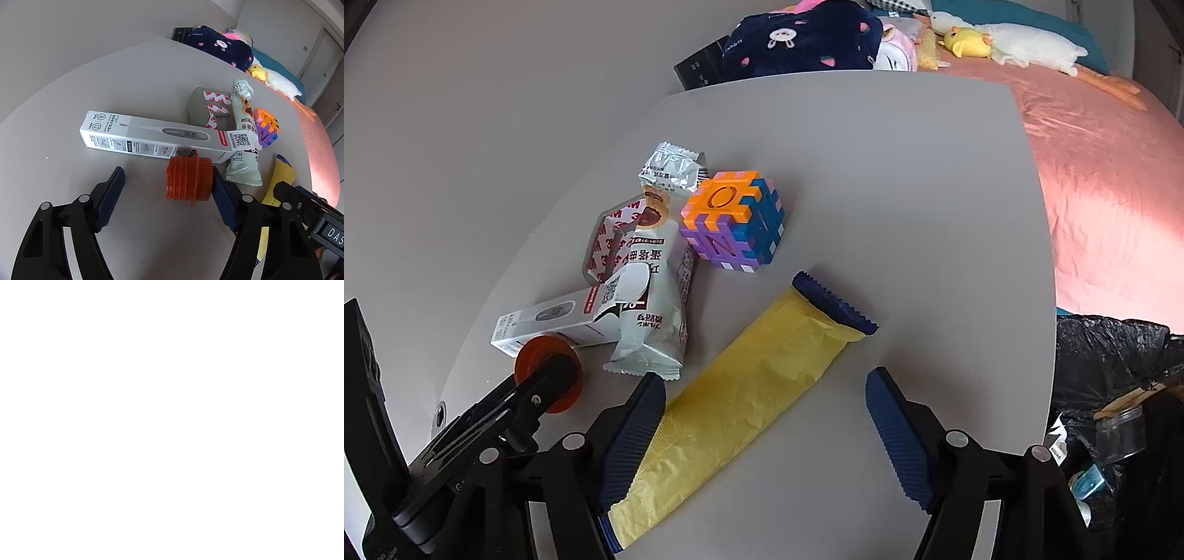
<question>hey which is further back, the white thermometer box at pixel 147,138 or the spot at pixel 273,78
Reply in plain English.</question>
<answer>The farther one is the spot at pixel 273,78.</answer>
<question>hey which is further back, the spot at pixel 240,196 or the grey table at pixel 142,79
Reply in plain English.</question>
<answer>The farther one is the grey table at pixel 142,79.</answer>
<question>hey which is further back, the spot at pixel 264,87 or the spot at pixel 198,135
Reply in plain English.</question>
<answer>The farther one is the spot at pixel 264,87.</answer>
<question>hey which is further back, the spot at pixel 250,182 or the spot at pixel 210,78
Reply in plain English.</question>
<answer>The farther one is the spot at pixel 210,78.</answer>
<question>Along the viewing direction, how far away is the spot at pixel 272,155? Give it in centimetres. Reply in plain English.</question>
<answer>It's roughly 18.4 cm from the lens.</answer>
